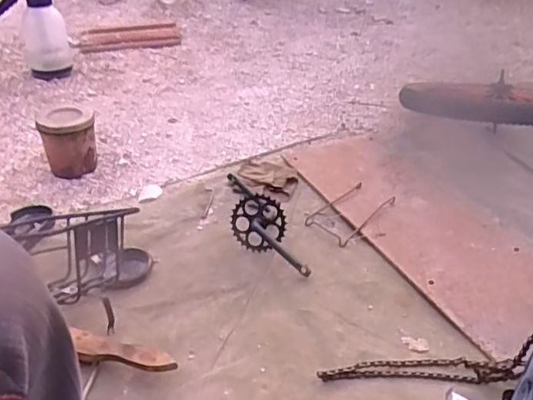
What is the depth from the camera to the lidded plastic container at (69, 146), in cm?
140.0
